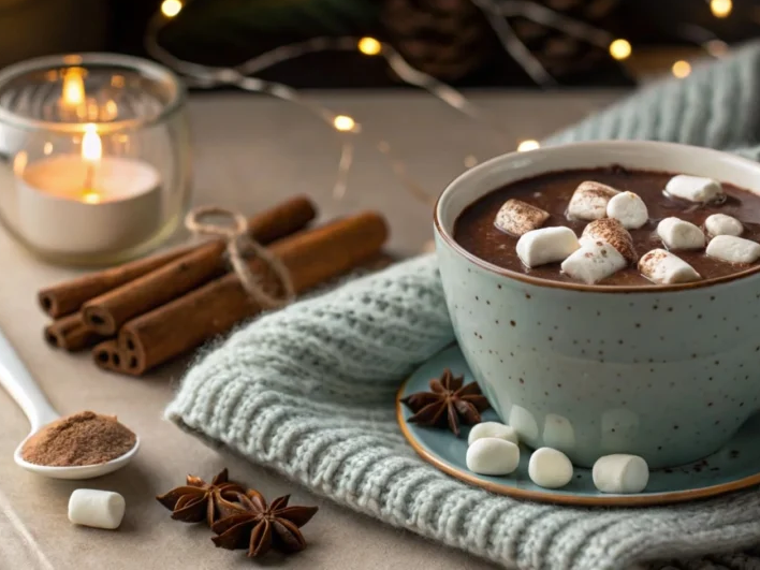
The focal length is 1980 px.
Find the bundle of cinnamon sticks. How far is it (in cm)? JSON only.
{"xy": [199, 289], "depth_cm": 68.7}
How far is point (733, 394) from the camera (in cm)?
57.2
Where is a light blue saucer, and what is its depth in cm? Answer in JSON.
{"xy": [674, 484], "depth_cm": 57.4}
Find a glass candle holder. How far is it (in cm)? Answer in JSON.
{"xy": [86, 157], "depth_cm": 74.2}
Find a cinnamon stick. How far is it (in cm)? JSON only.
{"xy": [236, 303], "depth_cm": 68.5}
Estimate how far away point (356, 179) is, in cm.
81.6
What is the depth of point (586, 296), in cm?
54.6
